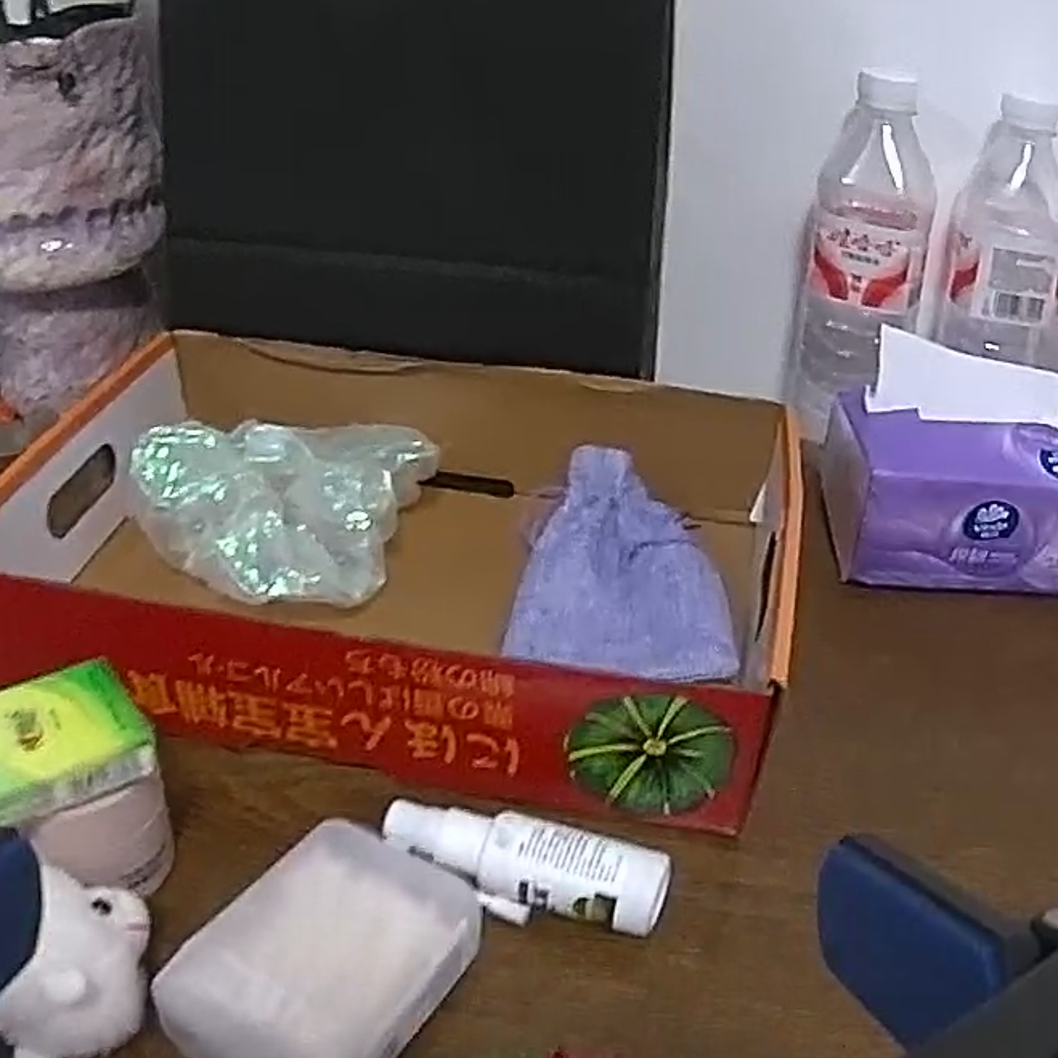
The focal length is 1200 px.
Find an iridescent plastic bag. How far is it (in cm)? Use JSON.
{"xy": [267, 512], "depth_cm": 52.6}
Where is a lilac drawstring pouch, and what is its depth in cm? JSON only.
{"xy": [623, 593], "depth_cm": 51.9}
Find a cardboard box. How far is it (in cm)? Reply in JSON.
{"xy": [355, 679], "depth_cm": 42.1}
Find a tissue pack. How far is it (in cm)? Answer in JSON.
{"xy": [927, 506], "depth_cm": 52.7}
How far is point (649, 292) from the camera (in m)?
0.556
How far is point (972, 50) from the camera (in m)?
0.556
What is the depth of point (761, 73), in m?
0.598
